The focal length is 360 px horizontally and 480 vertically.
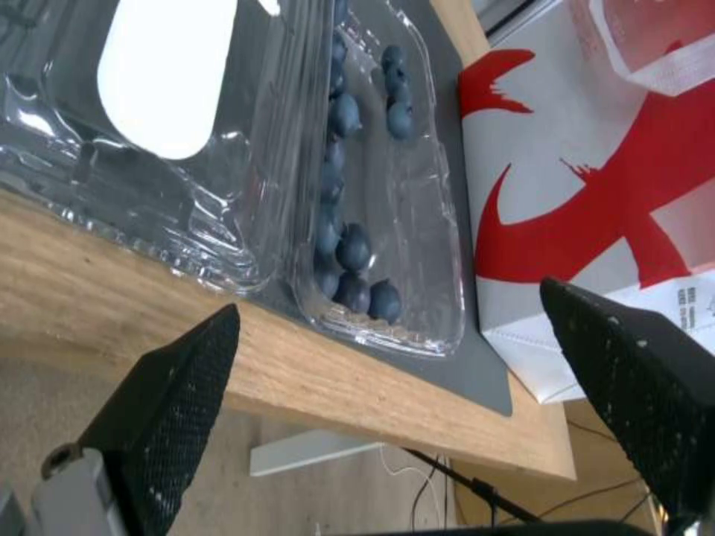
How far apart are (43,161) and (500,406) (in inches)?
13.89

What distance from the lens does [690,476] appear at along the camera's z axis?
0.225ft

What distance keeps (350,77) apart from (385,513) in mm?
1469

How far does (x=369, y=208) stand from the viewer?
24.0cm

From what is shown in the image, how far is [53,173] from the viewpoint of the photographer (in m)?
0.11

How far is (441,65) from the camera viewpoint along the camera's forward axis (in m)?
0.45

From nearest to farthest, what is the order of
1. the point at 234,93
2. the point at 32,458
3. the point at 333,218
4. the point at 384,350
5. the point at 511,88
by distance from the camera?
the point at 234,93
the point at 333,218
the point at 384,350
the point at 511,88
the point at 32,458

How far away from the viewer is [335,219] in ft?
0.61

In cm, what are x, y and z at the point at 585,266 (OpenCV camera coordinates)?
(19.1, -0.3, 30.2)

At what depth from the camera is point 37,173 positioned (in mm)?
104

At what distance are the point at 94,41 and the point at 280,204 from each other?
0.265ft

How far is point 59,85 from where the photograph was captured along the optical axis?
0.11 meters

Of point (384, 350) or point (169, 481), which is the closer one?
point (169, 481)

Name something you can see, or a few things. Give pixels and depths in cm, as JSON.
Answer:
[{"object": "white oblong label", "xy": [164, 90], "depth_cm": 12.1}]

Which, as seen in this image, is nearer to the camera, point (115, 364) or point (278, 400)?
point (115, 364)

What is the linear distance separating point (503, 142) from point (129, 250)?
14.67 inches

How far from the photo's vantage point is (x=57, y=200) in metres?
0.11

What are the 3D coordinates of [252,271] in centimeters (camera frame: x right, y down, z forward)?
(-4.5, 0.0, 15.6)
